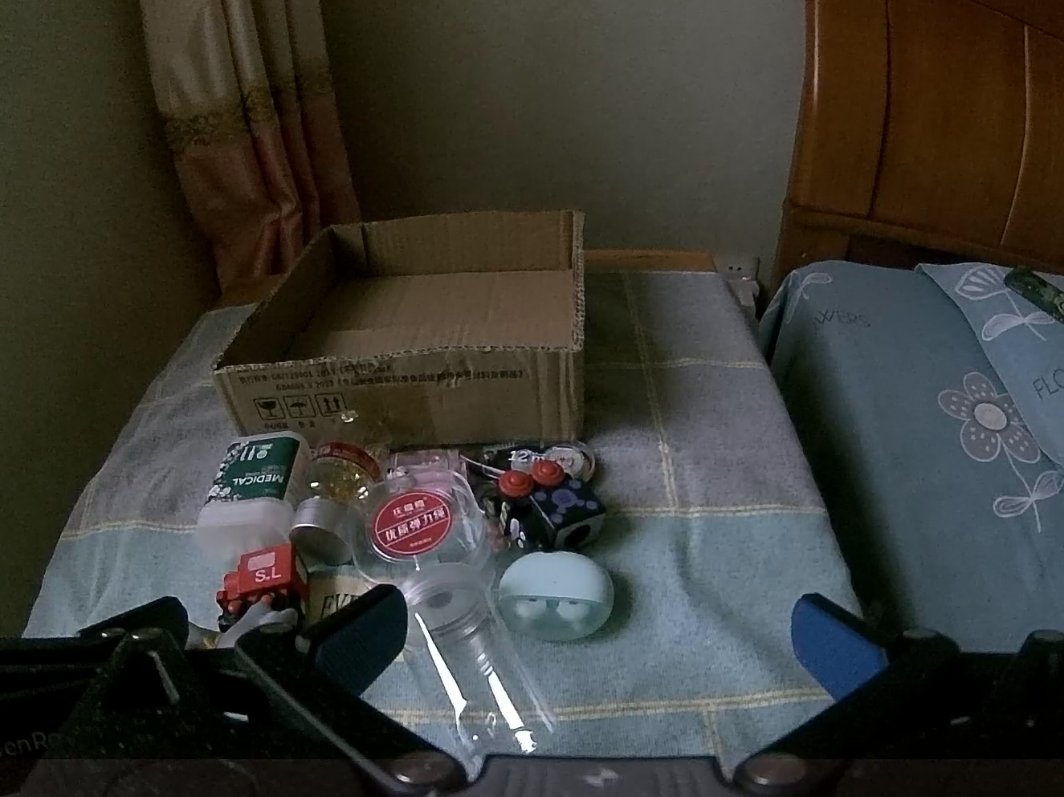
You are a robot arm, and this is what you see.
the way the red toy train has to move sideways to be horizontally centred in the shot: right.
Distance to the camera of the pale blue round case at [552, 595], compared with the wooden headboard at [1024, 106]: closer.
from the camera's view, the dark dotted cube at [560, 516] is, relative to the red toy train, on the right.
